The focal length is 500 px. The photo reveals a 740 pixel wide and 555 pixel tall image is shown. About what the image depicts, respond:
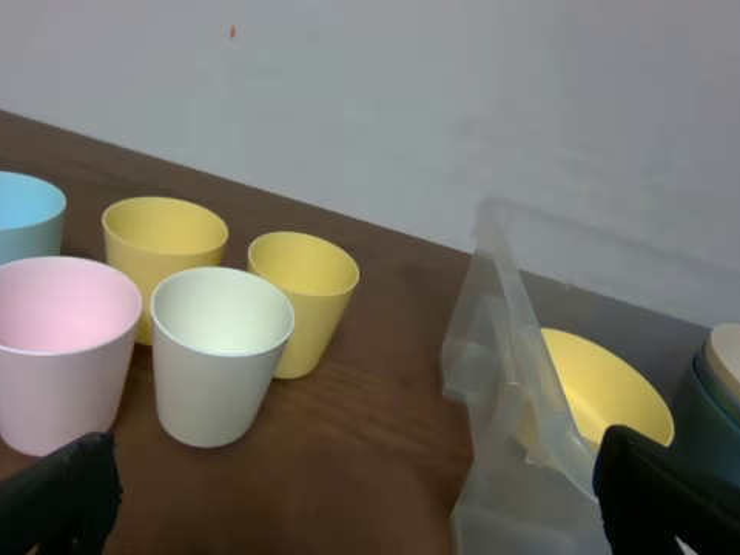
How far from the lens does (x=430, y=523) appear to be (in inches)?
11.42

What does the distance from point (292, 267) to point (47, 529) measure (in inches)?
11.62

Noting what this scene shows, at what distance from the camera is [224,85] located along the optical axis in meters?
0.575

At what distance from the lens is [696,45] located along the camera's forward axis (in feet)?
1.662

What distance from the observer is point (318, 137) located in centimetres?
59.3

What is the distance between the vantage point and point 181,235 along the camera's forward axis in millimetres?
348

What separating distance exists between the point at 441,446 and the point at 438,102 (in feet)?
1.239

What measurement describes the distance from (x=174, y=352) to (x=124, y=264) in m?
0.094

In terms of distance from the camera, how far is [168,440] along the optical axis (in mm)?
283

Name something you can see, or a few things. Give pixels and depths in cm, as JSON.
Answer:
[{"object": "blue bowl", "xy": [714, 440], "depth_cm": 33.5}]

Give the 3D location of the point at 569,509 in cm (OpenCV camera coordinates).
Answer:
(7.6, 8.8, 19.3)

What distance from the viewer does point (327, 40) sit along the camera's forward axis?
1.774 ft

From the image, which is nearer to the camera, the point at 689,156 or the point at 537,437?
the point at 537,437

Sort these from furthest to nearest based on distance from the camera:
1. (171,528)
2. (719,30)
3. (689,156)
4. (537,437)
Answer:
(689,156) > (719,30) > (171,528) > (537,437)

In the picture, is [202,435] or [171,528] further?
[202,435]

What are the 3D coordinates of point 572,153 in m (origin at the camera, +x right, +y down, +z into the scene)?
(0.226, -0.139, 0.570)

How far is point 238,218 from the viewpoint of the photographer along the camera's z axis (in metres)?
0.547

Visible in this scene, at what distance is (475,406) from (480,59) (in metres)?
0.367
